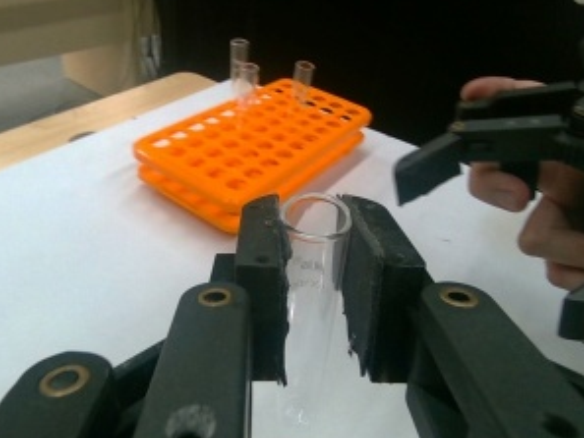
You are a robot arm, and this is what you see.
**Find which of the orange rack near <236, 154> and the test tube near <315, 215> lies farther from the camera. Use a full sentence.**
When the orange rack near <236, 154> and the test tube near <315, 215> are compared by camera distance, the farther is the orange rack.

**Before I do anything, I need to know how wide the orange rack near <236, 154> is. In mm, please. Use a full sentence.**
A gripper closing on the orange rack near <236, 154> needs an opening of about 92 mm.

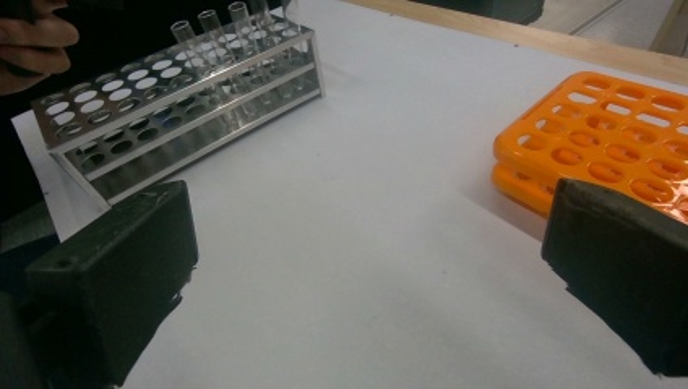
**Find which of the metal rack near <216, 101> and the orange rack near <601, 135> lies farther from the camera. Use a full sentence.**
When the metal rack near <216, 101> and the orange rack near <601, 135> are compared by camera distance, the farther is the metal rack.

